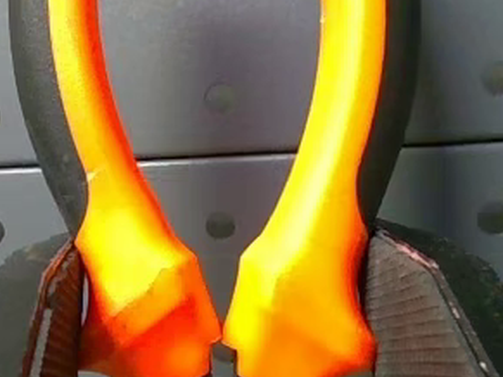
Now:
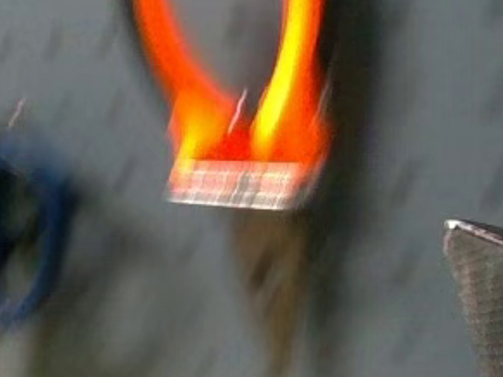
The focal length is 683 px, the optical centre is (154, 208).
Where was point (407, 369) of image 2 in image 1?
out of view
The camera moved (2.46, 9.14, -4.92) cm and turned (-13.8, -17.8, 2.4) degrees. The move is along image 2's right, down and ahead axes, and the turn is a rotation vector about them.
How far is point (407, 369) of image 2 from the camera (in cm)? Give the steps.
Same point in image 1: out of view, so can't triangulate
Depth by eye: about 21.6 cm
